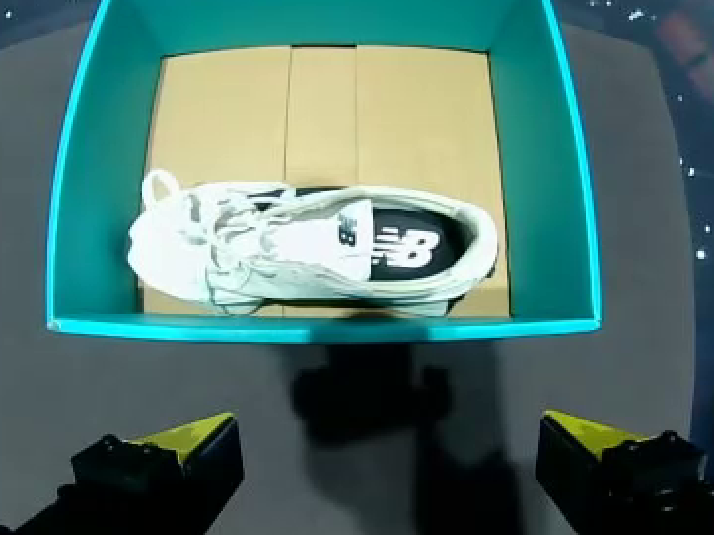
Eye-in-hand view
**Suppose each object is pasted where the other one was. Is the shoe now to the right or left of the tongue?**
right

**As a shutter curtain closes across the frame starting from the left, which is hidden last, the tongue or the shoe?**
the tongue

